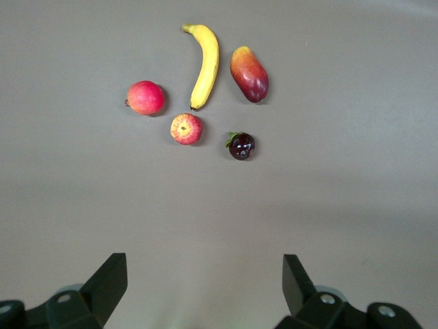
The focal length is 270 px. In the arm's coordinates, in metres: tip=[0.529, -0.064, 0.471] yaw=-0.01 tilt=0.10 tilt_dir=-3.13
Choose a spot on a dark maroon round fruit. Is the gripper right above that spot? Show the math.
Dark maroon round fruit: pixel (241, 146)
Where the gripper would land: (236, 175)
Gap right in the image ~ 0.014 m
Gap up in the image ~ 0.070 m
Image right, in the arm's axes = (cos(yaw), sin(yaw)) = (cos(-0.01), sin(-0.01)) = (1.000, -0.010)
Image up, in the arm's axes = (-sin(yaw), cos(yaw)) = (0.010, 1.000)
Move = gap right * image right + gap up * image up = 0.014 * (1.000, -0.010) + 0.070 * (0.010, 1.000) = (0.015, 0.070) m
Goal = tip + move = (0.529, -0.064) + (0.015, 0.070) = (0.544, 0.006) m
Distance to move = sqrt(0.015**2 + 0.070**2) = 0.072 m
Lined up (within 0.02 m)? 0.072 >= 0.02, so no
